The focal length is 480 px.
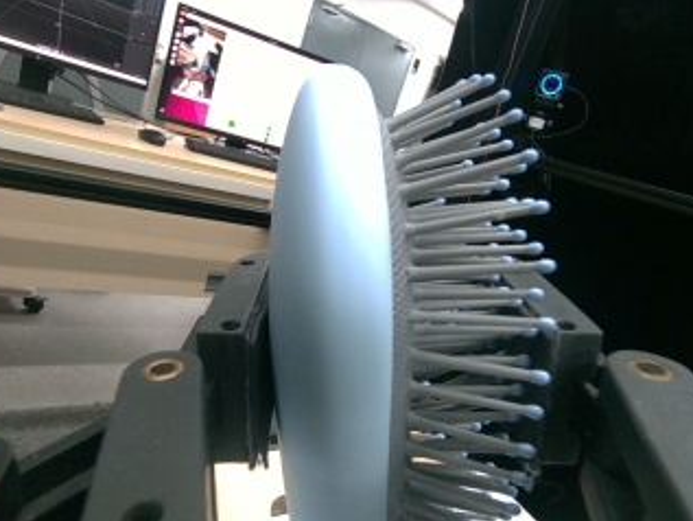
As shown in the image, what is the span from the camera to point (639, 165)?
115.7 cm

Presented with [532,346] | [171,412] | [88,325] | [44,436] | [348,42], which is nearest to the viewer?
[171,412]

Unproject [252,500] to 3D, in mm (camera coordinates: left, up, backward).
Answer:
(87, -223, -436)

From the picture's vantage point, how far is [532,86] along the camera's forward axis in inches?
53.00

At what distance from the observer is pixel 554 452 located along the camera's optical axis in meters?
0.083

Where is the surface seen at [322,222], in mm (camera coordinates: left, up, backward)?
(4, 6, -72)

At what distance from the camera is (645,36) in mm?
1165

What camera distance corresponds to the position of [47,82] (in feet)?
4.681

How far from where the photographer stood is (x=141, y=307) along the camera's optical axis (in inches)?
75.01

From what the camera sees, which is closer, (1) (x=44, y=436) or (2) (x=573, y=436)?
(2) (x=573, y=436)

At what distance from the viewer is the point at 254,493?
0.446 meters

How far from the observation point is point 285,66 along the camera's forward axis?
64.02 inches

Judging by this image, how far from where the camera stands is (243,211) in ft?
3.509

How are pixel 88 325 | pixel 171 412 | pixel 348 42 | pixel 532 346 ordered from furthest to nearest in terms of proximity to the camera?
pixel 348 42 → pixel 88 325 → pixel 532 346 → pixel 171 412

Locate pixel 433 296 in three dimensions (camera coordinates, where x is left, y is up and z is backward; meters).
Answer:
(-0.016, -0.007, -0.088)

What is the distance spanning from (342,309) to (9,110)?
138.1 centimetres

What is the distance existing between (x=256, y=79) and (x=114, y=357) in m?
1.055

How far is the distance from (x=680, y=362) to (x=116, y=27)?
1.731m

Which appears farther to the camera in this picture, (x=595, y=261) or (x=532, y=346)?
(x=595, y=261)

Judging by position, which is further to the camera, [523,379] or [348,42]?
[348,42]

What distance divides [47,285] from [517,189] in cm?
136.4

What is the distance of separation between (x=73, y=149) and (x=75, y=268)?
1.129ft

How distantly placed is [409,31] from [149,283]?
4006 millimetres
